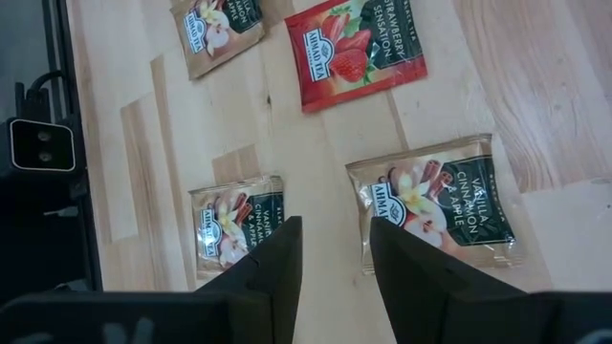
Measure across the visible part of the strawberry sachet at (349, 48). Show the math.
Actual size ≈ 7.2 cm
Opposite edges: (296, 63), (415, 31)
Size in the image = √((415 − 296)² + (63 − 31)²) = 123 px
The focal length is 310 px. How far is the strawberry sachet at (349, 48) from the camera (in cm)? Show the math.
Depth = focal length × actual size / size in the image = 310 × 7.2 / 123 = 18.1 cm
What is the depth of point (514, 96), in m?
0.15
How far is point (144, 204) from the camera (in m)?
0.25
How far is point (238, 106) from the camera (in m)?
0.22
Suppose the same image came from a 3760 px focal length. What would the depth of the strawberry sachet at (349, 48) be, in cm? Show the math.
Depth = focal length × actual size / size in the image = 3760 × 7.2 / 123 = 220.1 cm
